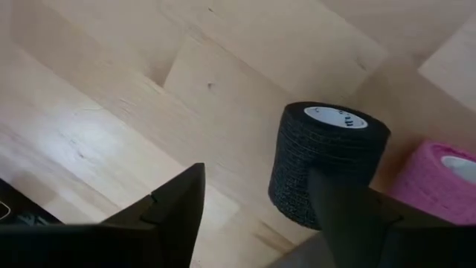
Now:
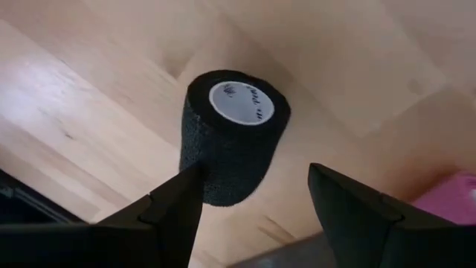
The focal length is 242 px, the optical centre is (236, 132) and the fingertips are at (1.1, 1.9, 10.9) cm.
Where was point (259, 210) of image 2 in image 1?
[255, 216]
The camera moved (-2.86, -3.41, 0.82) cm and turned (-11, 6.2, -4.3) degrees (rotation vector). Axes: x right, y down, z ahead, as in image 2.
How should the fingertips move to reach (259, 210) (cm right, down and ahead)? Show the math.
In image 1: (255, 216)
Lens distortion: small
With the camera's turn undone = (255, 216) rotated by (11, -6.2, 4.3) degrees = (224, 167)
Disparity in y = 167 - 210 = -43 px
Pixels from centre = 167 - 132 = 35 px
Depth = (focal length · move down - pixels from centre · move ahead) / disparity = (242 · (-3.41) - 35 · 0.82) / (-43) = (-825.22 - 28.7) / (-43) = -853.92 / (-43) = 19.9 cm
Right of the camera = (x - centre x) · depth / focal length = (259 - 236) · 19.9 / 242 = 1.9 cm
Down from the camera = (y - centre y) · depth / focal length = (210 - 132) · 19.9 / 242 = 6.4 cm
Offset = (right, down, depth) - fingertips = (1.9, 6.4, 19.9) - (1.1, 1.9, 10.9) = (0.8, 4.5, 9.0) cm
Would closing now pinch that exact spot? no
